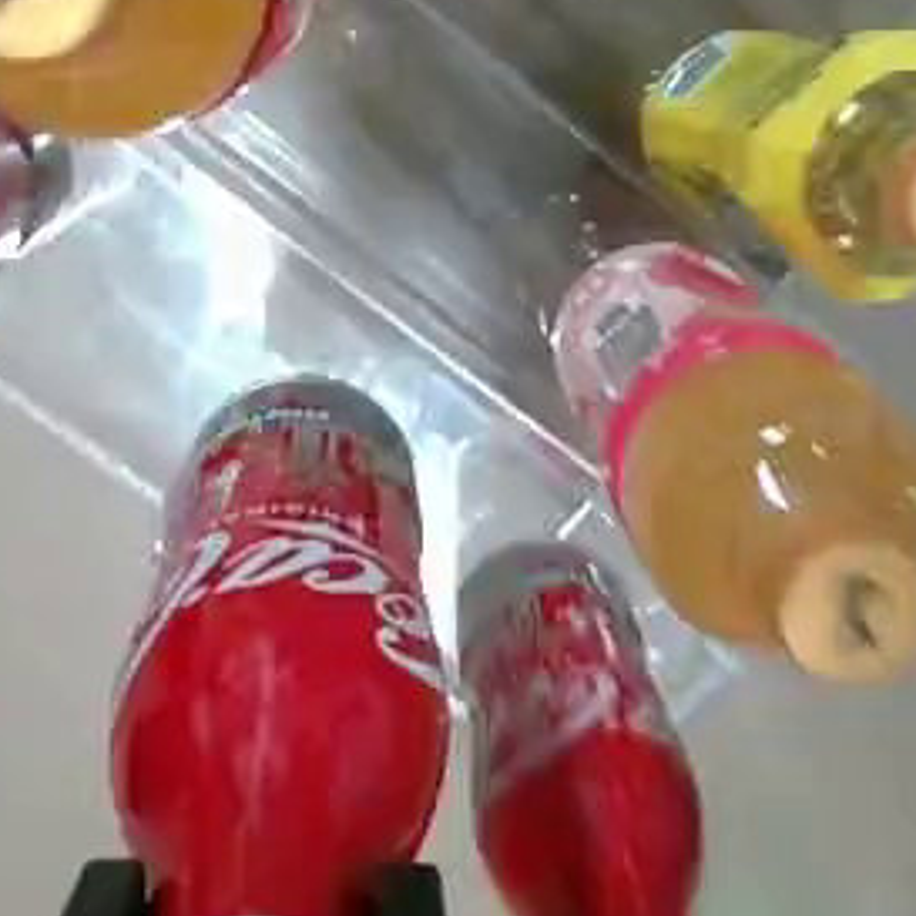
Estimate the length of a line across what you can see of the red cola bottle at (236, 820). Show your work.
Actual size ≈ 4.1 cm
Edges: (119, 820), (431, 820)
Apparent size = 431 - 119 = 312 px
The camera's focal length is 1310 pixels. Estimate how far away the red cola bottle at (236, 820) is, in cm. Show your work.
Depth = focal length · actual size / apparent size = 1310 · 4.1 / 312 = 17.2 cm
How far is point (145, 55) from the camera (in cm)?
23.9
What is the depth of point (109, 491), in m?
0.555
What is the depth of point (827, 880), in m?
0.607
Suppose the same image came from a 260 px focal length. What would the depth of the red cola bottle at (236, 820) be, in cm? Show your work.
Depth = focal length · actual size / apparent size = 260 · 4.1 / 312 = 3.4 cm
